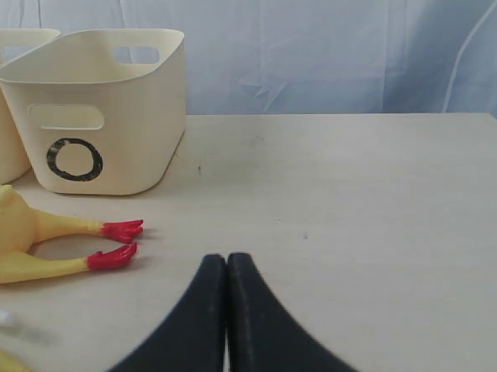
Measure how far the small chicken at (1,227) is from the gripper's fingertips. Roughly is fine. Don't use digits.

thirty-one centimetres

